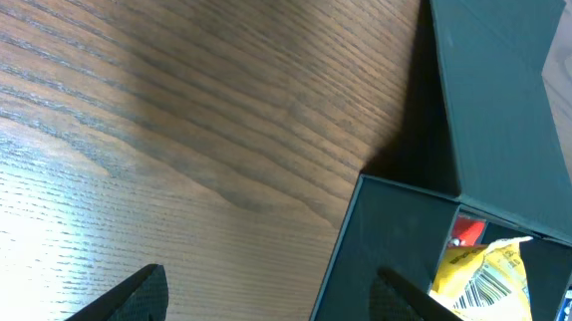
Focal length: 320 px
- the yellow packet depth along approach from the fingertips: 8.3 cm.
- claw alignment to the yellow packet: Right by 14.2 cm, down by 9.3 cm.
